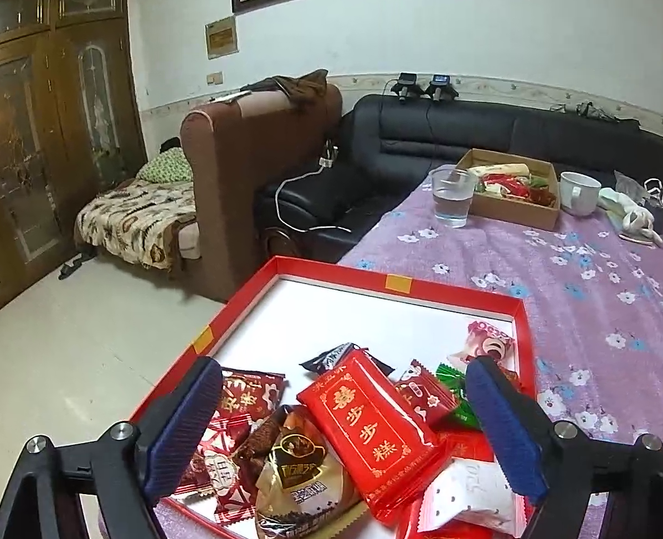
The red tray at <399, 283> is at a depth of 330 mm.
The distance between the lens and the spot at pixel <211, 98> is 2267 mm.
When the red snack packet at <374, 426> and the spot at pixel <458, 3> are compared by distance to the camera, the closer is the red snack packet at <374, 426>.
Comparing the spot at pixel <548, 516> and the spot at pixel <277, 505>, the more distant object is the spot at pixel <277, 505>.
